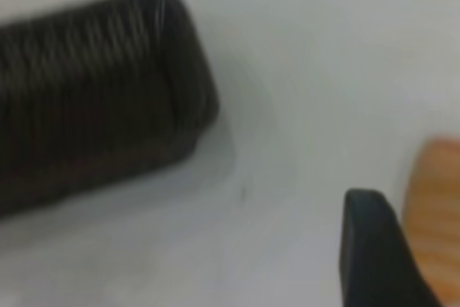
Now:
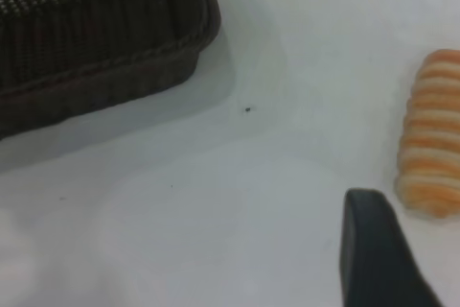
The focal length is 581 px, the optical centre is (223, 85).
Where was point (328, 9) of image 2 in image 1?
[324, 92]
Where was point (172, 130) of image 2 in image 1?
[169, 216]
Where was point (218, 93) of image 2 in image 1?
[215, 177]
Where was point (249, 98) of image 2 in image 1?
[246, 182]
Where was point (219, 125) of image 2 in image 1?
[217, 210]
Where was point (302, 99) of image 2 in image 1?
[299, 184]
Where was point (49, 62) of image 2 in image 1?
[47, 145]
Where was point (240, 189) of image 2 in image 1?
[237, 279]
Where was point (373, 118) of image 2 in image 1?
hidden
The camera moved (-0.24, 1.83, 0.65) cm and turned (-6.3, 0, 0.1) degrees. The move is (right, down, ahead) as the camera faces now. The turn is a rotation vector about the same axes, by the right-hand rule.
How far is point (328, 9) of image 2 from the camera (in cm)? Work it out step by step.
In image 1: (324, 92)
Lens distortion: small
Corrected for the turn = (324, 92) rotated by (6.3, 0, -0.1) degrees = (324, 28)
Disparity in y = 28 − 9 = 19 px
Pixels from centre = 28 − 85 = -57 px
Depth = (focal length × move down − pixels from centre × move ahead) ÷ disparity = (581 × 1.83 − (-57) × 0.65) ÷ 19 = (1063.23 − (-37.05)) ÷ 19 = 1100.28 ÷ 19 = 57.9 cm
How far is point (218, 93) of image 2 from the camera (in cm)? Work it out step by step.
In image 1: (215, 177)
Lens distortion: small
Corrected for the turn = (215, 177) rotated by (6.3, 0, -0.1) degrees = (215, 112)
Disparity in y = 112 − 93 = 19 px
Pixels from centre = 112 − 85 = 27 px
Depth = (focal length × move down − pixels from centre × move ahead) ÷ disparity = (581 × 1.83 − 27 × 0.65) ÷ 19 = (1063.23 − 17.55) ÷ 19 = 1045.68 ÷ 19 = 55.0 cm
